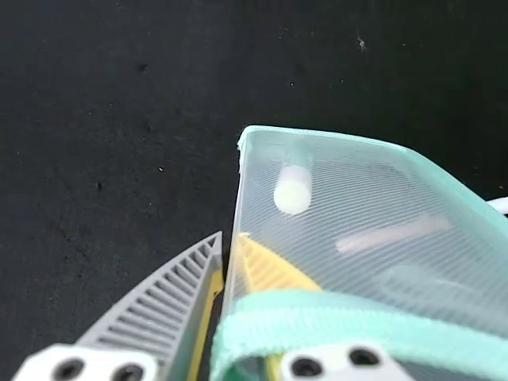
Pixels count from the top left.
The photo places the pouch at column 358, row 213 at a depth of 20.1 cm.
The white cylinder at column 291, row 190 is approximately 2.2 cm in width.
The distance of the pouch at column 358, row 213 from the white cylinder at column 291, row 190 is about 3.9 cm.
